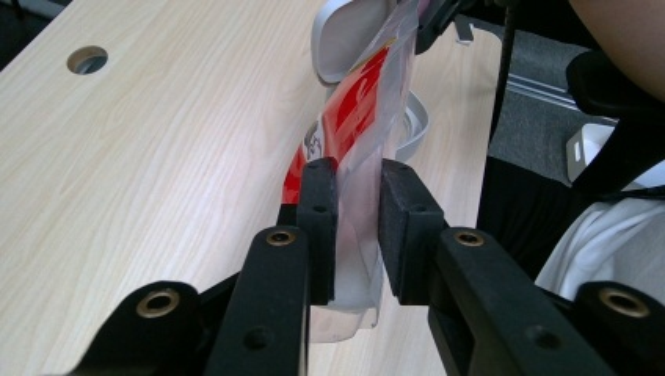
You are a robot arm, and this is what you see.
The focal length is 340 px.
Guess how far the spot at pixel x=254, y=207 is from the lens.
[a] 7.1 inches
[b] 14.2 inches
b

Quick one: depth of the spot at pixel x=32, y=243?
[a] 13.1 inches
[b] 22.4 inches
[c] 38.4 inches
a

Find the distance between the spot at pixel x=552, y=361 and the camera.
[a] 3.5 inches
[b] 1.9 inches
b

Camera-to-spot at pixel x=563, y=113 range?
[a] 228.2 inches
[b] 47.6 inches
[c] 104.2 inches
b

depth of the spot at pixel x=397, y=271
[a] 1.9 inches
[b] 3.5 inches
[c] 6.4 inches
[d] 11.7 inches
b

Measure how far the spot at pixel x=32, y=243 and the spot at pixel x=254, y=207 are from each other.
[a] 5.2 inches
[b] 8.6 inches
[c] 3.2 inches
b

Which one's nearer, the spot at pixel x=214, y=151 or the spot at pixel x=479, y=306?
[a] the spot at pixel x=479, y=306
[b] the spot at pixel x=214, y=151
a

